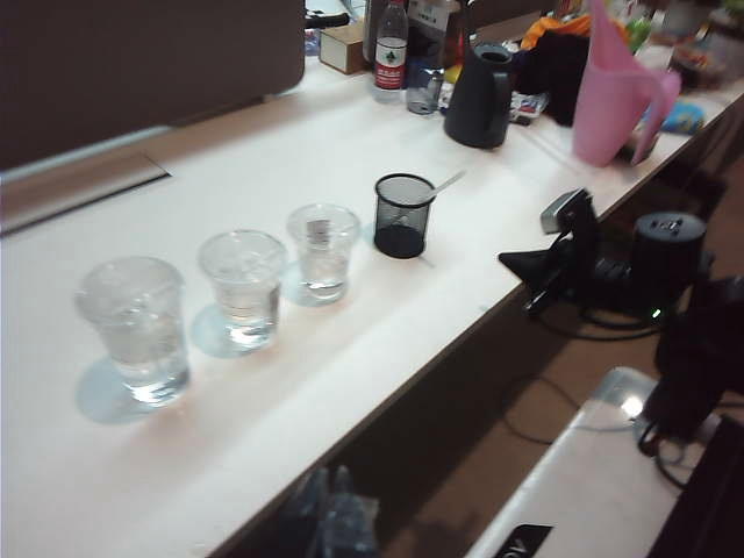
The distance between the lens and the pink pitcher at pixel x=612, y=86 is 98.8 centimetres.
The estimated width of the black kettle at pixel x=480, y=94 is 11.4 centimetres.
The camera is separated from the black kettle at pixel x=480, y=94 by 102.6 centimetres.
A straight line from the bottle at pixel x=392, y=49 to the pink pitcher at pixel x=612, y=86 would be 45.4 centimetres long.
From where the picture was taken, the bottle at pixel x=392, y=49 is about 114.0 centimetres away.
